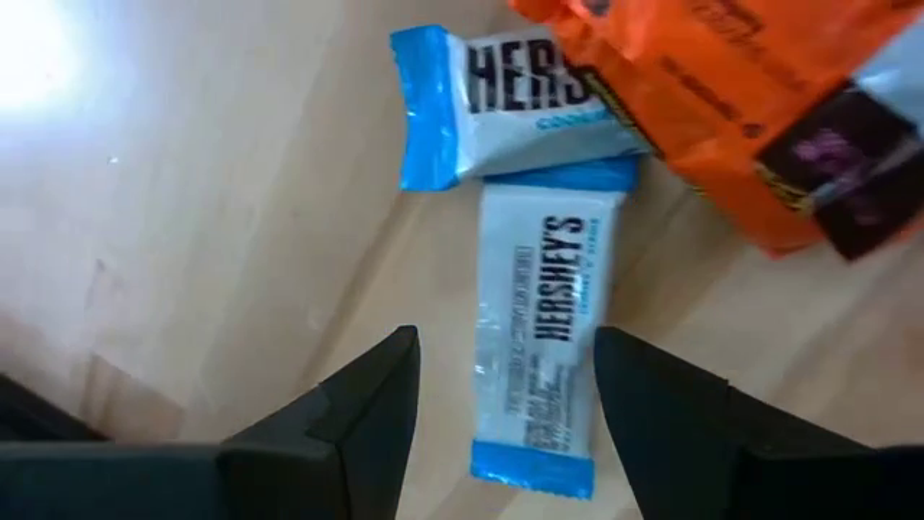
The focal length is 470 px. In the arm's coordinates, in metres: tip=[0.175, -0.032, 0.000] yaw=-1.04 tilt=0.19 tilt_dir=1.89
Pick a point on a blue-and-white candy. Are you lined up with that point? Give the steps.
Blue-and-white candy: pixel (542, 340)
Where the gripper would land: (511, 334)
Error right in the image: about 0.008 m
Error up in the image: about -0.001 m
Image right, in the arm's axes = (cos(yaw), sin(yaw)) = (cos(-1.04), sin(-1.04)) = (0.506, -0.862)
Image up, in the arm's axes = (-sin(yaw), cos(yaw)) = (0.862, 0.506)
Move = error right * image right + error up * image up = 0.008 * (0.506, -0.862) + (-0.001) * (0.862, 0.506) = (0.003, -0.007) m
New position = tip + move = (0.175, -0.032) + (0.003, -0.007) = (0.178, -0.039) m
Length of the move = sqrt(0.003^2 + (-0.007)^2) = 0.008 m
Lined up (within 0.02 m)? 0.008 < 0.02, so yes
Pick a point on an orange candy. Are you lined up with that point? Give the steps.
Orange candy: pixel (722, 87)
Where the gripper would land: (511, 334)
Error right in the image: about 0.032 m
Error up in the image: about 0.055 m
Image right, in the arm's axes = (cos(yaw), sin(yaw)) = (cos(-1.04), sin(-1.04)) = (0.506, -0.862)
Image up, in the arm's axes = (-sin(yaw), cos(yaw)) = (0.862, 0.506)
Move = error right * image right + error up * image up = 0.032 * (0.506, -0.862) + 0.055 * (0.862, 0.506) = (0.064, 0.000) m
New position = tip + move = (0.175, -0.032) + (0.064, 0.000) = (0.239, -0.032) m
Length of the move = sqrt(0.064^2 + 0.000^2) = 0.064 m
Lined up (within 0.02 m)? 0.064 >= 0.02, so no
